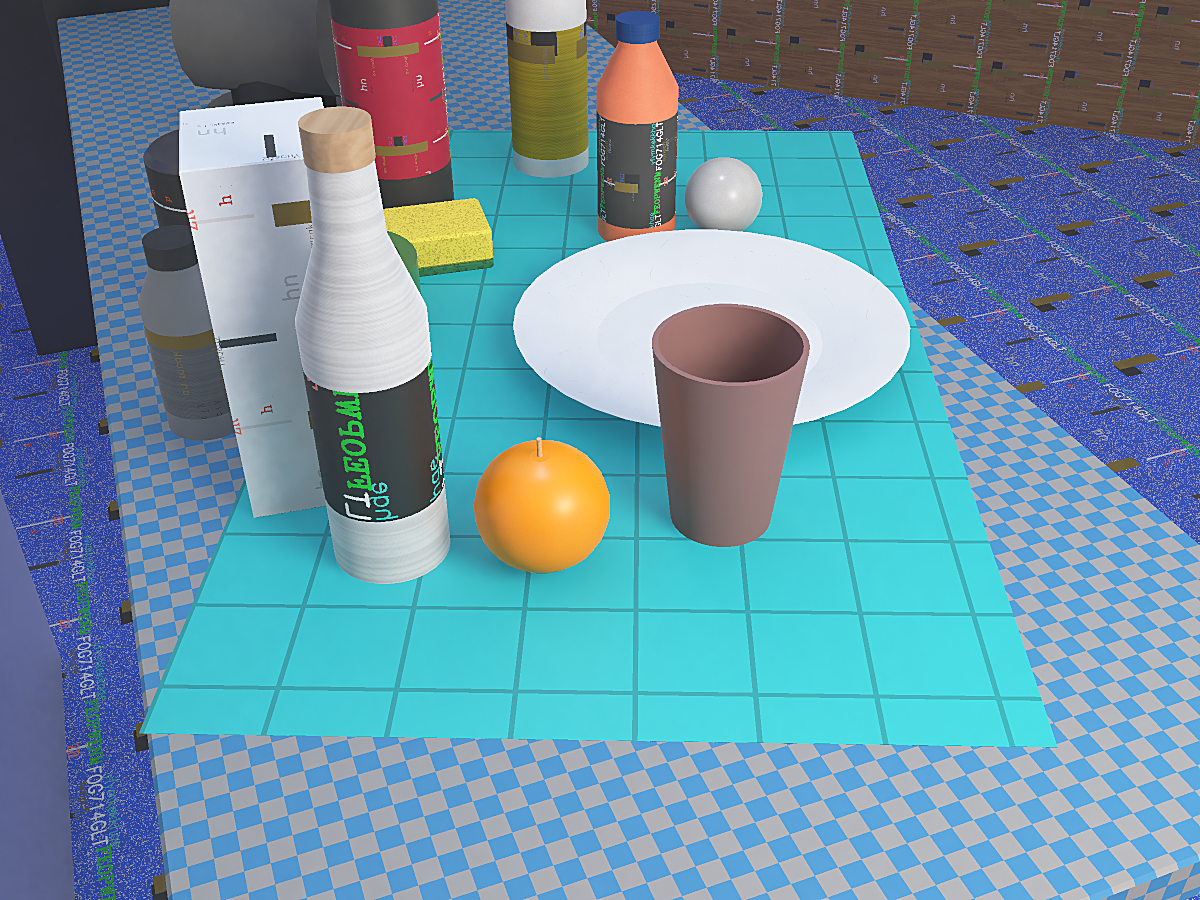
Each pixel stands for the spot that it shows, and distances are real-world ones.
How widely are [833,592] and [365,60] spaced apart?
1.669ft

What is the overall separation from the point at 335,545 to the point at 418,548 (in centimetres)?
4.5

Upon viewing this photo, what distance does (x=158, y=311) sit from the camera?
70.0cm

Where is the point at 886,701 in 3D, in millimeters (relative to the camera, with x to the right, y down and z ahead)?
(129, 113, 579)

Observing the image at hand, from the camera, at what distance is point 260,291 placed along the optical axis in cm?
61.5

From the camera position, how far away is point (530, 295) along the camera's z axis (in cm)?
84.6

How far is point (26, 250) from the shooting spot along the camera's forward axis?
2413 mm

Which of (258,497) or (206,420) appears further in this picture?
(206,420)

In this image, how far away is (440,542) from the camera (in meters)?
0.653

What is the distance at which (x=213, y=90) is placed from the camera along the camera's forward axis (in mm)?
1205

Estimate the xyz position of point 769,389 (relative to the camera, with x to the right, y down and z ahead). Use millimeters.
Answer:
(79, -28, 600)

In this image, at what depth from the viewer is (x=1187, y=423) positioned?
7.594 feet

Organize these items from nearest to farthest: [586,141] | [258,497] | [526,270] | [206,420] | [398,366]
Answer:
1. [398,366]
2. [258,497]
3. [206,420]
4. [526,270]
5. [586,141]

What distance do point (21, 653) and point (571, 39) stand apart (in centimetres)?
105.8

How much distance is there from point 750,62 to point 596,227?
289.9cm

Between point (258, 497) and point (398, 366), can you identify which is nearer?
point (398, 366)

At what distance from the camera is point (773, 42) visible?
3.615 meters
